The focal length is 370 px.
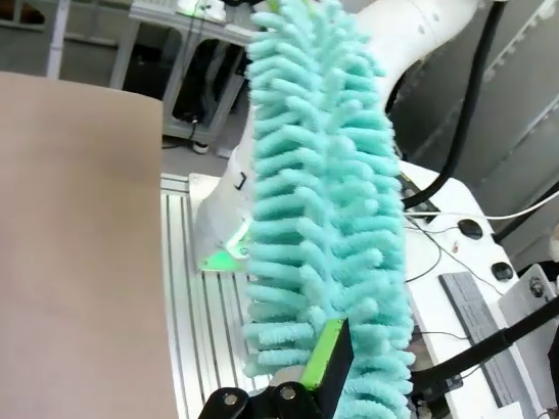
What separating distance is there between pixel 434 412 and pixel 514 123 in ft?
6.372

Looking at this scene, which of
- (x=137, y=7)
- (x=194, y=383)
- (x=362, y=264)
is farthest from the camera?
(x=137, y=7)

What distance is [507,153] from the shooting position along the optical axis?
1.951 meters

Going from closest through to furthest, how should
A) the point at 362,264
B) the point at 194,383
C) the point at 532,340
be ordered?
the point at 362,264
the point at 194,383
the point at 532,340

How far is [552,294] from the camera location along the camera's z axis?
24.96 inches

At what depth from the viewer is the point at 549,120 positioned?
1718mm

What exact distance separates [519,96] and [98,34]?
108.60 inches

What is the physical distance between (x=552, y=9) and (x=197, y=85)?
224.6 centimetres

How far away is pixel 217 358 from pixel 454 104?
237.3 cm

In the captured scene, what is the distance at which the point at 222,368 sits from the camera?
475 millimetres

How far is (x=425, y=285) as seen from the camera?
78.9 centimetres

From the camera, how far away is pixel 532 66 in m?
1.781

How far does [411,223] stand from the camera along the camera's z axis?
91.8 cm

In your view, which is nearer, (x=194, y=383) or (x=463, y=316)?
(x=194, y=383)

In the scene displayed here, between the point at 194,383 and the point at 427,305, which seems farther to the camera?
the point at 427,305

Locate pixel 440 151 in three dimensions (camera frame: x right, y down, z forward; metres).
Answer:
(1.096, -0.408, 2.338)

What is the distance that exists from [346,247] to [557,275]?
140.3 centimetres

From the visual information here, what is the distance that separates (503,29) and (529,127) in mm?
712

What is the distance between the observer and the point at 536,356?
69.1 cm

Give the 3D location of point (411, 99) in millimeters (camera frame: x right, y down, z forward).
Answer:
(966, -828, 2542)

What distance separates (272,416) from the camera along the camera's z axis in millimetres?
88

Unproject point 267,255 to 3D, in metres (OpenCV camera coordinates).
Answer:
(-0.006, 0.021, 0.165)
